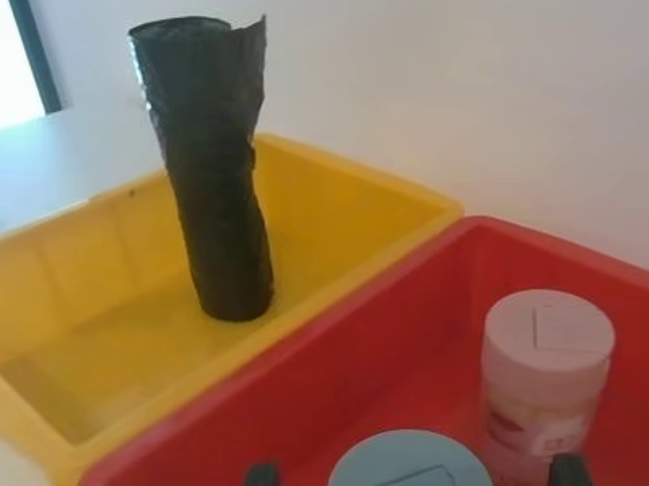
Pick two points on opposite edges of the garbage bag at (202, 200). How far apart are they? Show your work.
Physical size ≈ 16.0 cm
Edges: (197, 16), (205, 310)
Size in the image = √((205 − 197)² + (310 − 16)²) = 294 px
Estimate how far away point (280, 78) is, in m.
0.495
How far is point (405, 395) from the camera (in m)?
0.334
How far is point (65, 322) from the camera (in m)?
0.374
